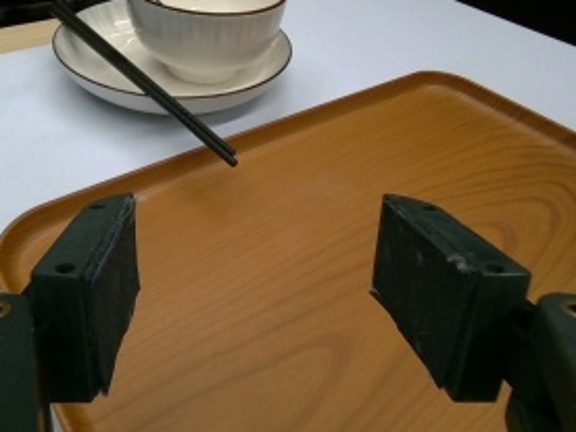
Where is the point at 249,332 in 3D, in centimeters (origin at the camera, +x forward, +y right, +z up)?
(19.3, -1.7, -5.0)

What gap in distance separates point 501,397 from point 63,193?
0.764 ft

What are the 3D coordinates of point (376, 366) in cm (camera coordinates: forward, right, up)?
(19.5, 3.7, -6.3)

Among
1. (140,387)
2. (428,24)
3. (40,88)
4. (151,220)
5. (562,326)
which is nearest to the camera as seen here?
(562,326)

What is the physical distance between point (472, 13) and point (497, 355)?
0.584 meters

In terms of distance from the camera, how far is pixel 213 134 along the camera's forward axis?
0.813ft

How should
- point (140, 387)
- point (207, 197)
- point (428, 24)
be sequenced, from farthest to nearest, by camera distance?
point (428, 24)
point (207, 197)
point (140, 387)

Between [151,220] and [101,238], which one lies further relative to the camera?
[151,220]

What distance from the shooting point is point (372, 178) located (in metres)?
0.293

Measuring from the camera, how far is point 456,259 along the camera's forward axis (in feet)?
0.273

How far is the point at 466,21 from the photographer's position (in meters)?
0.548

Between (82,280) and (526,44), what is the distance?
0.568m

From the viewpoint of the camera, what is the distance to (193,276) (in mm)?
209

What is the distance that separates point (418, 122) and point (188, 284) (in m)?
0.230

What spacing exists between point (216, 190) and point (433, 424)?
0.155 meters

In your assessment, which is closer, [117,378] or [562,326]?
[562,326]

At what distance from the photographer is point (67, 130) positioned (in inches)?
10.93

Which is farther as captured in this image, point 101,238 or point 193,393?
point 193,393

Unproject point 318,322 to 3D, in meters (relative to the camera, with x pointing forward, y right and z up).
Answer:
(0.205, 0.013, -0.048)

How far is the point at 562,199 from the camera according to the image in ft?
1.023

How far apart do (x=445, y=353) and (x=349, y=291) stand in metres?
0.137

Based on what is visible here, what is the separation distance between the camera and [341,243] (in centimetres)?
24.5

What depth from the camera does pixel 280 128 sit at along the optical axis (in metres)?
0.307
